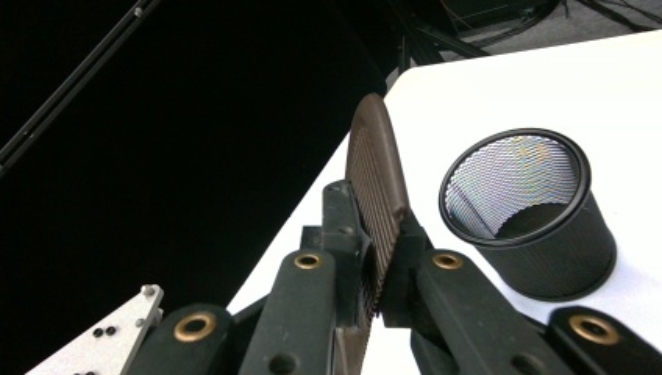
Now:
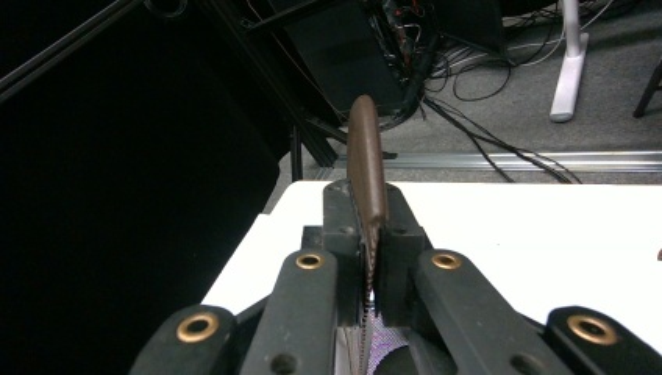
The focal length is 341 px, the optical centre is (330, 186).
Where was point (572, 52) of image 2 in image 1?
out of view
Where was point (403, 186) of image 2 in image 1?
[545, 51]
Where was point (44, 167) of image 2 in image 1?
[180, 77]
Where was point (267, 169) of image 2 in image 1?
[373, 86]
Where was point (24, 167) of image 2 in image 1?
[166, 77]
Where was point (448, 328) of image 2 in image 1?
on the gripper
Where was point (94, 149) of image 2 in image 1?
[217, 60]
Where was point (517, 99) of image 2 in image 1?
out of view
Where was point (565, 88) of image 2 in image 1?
out of view
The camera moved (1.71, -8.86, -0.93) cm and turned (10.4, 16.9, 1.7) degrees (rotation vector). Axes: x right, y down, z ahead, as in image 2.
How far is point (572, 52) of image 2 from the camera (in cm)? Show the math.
Match in image 1: out of view, so can't triangulate
Depth by eye: about 133.1 cm
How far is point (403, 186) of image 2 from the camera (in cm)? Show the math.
Match in image 1: (545, 51)
Lens distortion: small
With the camera's turn undone = (545, 51) rotated by (-10.4, -16.9, -1.7) degrees = (414, 126)
Shift in y = 126 - 186 = -60 px
Pixels from centre = 126 - 186 = -60 px
Depth = (focal length * move down - pixels from centre * move ahead) / shift = (341 * (-8.86) - (-60) * (-0.93)) / (-60) = (-3021.26 - 55.8) / (-60) = -3077.06 / (-60) = 51.3 cm
